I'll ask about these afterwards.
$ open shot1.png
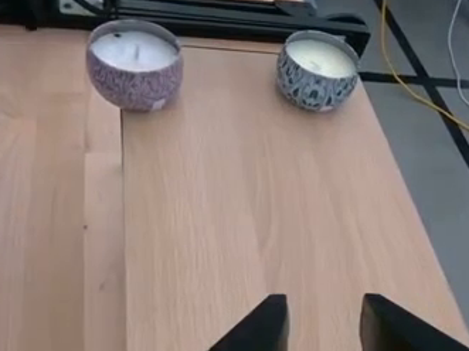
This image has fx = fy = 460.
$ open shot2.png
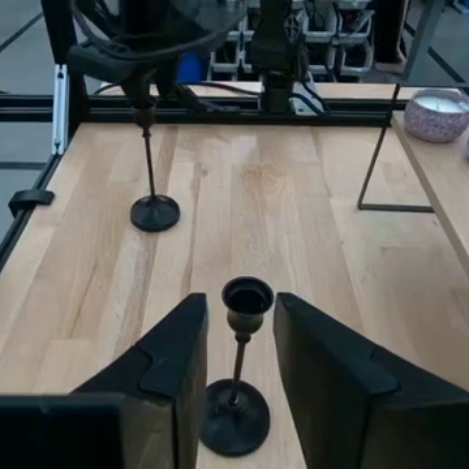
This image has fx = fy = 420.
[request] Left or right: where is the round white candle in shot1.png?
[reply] left
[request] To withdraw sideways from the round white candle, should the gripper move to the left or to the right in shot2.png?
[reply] left
